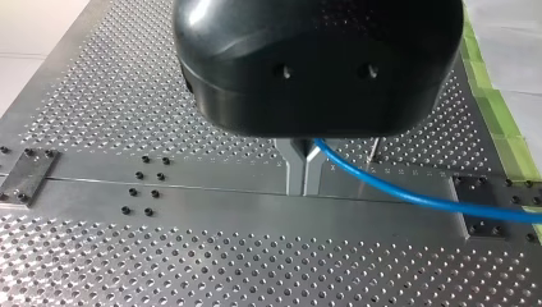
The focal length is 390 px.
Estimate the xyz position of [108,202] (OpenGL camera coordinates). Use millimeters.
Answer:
(-225, -50, -524)

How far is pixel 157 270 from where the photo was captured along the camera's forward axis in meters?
0.46

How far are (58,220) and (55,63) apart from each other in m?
0.36

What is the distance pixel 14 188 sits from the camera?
1.734ft

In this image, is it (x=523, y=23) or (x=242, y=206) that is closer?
(x=242, y=206)

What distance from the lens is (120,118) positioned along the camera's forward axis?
0.63 m

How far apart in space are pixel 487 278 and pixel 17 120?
0.71 meters

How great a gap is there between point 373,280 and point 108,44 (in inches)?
25.87

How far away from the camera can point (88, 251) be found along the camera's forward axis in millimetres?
477

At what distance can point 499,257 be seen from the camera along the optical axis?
484 millimetres

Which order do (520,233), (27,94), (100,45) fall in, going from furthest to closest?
1. (100,45)
2. (27,94)
3. (520,233)

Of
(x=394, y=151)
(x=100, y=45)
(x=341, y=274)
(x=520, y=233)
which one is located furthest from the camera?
(x=100, y=45)

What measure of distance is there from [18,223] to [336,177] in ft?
1.40

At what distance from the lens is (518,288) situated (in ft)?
1.50

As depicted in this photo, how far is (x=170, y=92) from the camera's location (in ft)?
2.22

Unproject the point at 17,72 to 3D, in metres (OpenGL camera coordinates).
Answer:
(-1.185, 0.428, -1.785)

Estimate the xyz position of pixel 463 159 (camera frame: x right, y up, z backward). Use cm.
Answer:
(28.5, 1.0, -59.1)

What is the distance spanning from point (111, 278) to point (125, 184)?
0.454 ft

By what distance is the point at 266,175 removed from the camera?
0.56 m

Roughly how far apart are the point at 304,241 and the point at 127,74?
0.46 metres

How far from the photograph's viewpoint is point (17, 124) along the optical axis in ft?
2.02

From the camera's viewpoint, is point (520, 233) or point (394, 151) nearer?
point (520, 233)
